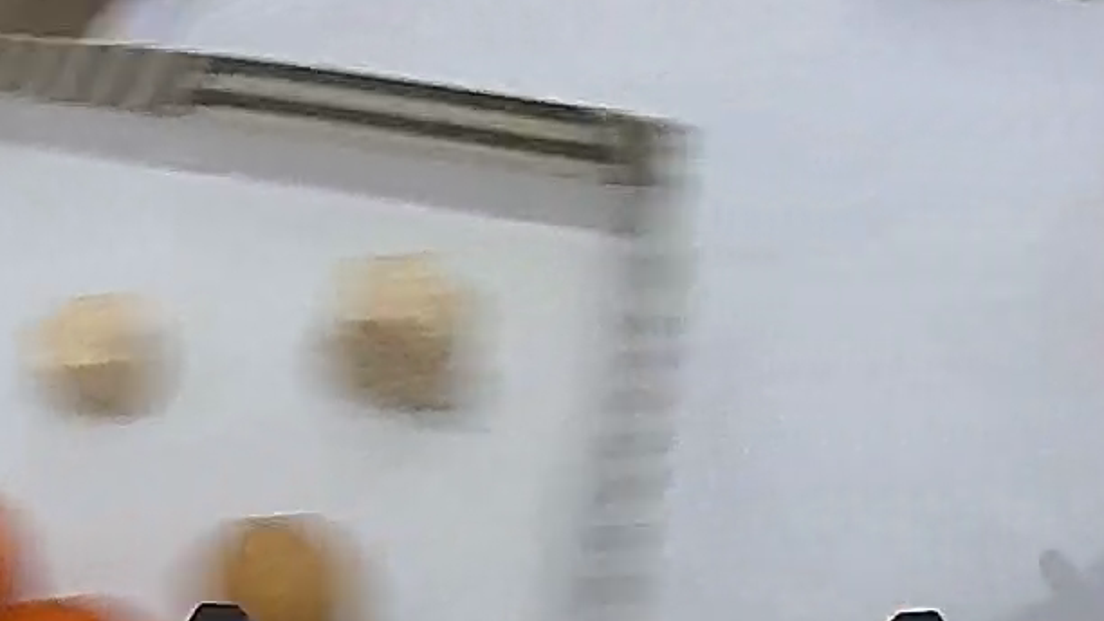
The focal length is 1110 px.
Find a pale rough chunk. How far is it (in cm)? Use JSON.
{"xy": [401, 315], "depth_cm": 21.9}
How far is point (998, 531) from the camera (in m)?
0.232
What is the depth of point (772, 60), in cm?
36.3
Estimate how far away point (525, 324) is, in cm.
26.0
